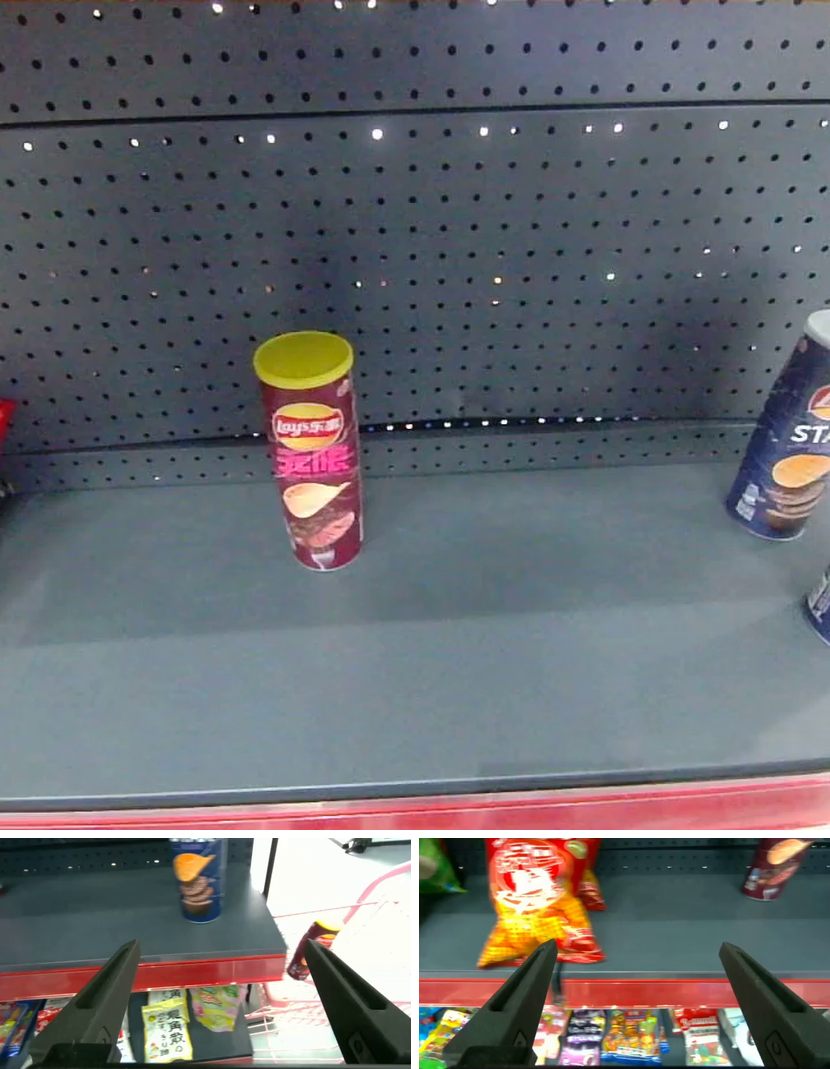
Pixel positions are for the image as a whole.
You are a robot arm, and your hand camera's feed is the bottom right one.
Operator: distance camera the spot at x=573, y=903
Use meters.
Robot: Roughly 0.227 m.
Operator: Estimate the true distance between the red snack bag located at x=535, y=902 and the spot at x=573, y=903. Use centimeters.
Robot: They're about 3.9 cm apart.
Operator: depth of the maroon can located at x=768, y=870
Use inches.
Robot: That's 11.6 in.
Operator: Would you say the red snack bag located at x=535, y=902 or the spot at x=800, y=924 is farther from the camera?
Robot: That would be the spot at x=800, y=924.
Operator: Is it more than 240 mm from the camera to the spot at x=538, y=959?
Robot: no
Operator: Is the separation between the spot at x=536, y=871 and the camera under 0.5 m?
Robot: yes
